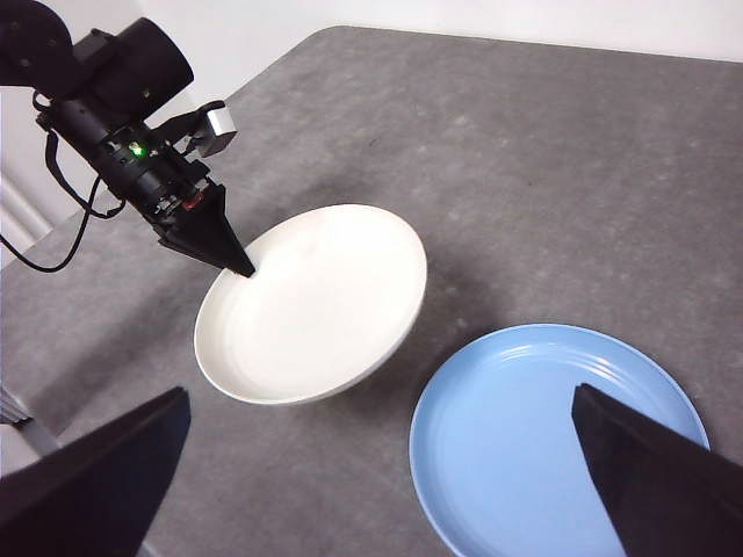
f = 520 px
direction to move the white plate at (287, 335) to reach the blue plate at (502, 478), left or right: right
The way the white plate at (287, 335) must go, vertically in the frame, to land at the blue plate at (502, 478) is down.
